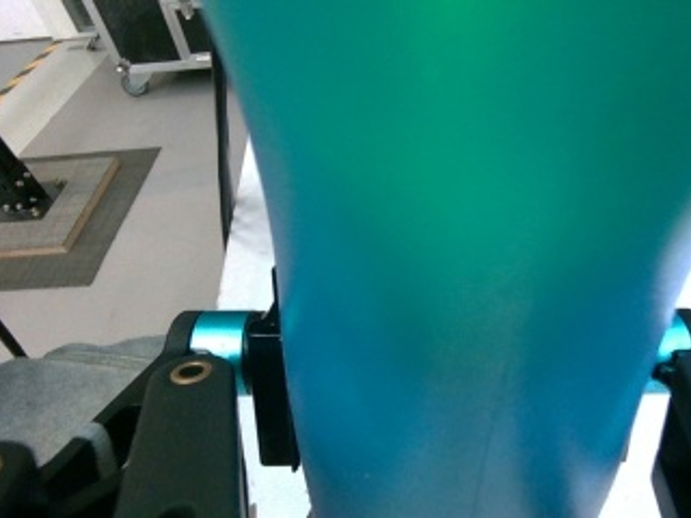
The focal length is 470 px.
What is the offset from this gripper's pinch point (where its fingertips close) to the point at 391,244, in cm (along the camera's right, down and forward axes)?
(-1.2, -0.8, -6.2)

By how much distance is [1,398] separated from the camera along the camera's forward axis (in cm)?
29.7

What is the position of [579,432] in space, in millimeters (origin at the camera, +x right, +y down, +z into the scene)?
(34, 25, 65)

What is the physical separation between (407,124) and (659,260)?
3.3 cm

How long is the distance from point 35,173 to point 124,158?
27.8cm

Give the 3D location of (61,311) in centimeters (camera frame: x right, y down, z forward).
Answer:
(-69.0, 12.9, 118.9)

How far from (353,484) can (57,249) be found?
4.911 ft

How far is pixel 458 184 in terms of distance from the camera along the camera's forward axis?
0.044 metres

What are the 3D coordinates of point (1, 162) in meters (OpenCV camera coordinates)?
(-0.951, -0.267, 1.359)

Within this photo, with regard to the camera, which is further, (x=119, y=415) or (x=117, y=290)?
(x=117, y=290)

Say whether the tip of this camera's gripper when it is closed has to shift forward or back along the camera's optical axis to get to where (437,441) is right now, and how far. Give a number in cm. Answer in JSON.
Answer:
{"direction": "back", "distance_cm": 4.6}

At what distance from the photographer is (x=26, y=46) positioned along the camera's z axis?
2475 millimetres

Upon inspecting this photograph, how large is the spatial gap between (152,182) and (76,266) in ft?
1.202

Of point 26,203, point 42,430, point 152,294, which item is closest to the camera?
point 42,430

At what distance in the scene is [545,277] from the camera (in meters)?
0.049

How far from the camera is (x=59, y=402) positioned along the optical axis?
29.6cm

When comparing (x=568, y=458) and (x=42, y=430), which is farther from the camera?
(x=42, y=430)

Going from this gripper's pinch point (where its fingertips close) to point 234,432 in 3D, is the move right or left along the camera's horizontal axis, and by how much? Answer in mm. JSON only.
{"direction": "left", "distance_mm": 31}

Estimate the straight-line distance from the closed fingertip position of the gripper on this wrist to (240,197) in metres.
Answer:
0.234

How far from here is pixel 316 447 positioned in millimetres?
75

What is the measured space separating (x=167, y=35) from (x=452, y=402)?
6.494ft

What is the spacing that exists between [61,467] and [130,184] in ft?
5.311

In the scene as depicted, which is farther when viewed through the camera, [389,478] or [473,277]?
[389,478]

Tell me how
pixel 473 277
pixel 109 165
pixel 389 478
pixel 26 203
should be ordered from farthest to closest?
pixel 109 165 > pixel 26 203 > pixel 389 478 > pixel 473 277

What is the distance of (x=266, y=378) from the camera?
0.280 ft

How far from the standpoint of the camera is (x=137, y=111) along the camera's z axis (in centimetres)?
187.3

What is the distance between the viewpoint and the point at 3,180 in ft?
4.524
